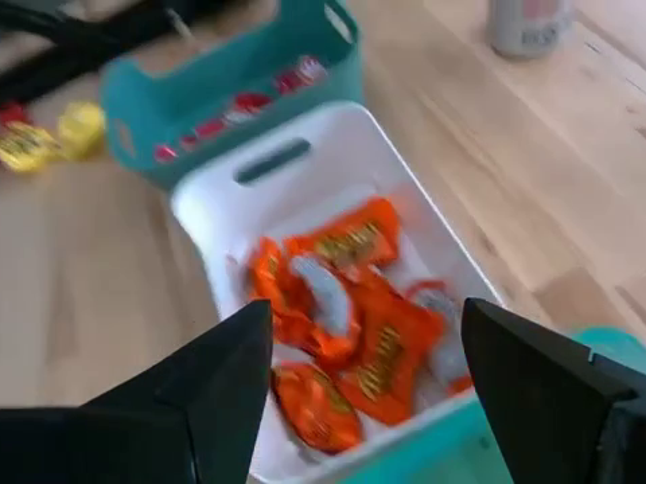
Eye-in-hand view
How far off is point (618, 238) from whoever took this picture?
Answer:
Point (618, 238) sits about 27.7 cm away.
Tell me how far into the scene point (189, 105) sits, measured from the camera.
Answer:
42.4 cm, roughly.
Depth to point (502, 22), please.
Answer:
The depth is 34.6 cm.
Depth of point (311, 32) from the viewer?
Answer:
The depth is 40.0 cm.
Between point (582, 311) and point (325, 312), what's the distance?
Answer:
The distance is about 15.7 cm.
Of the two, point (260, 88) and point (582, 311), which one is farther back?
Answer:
Point (260, 88) is more distant.
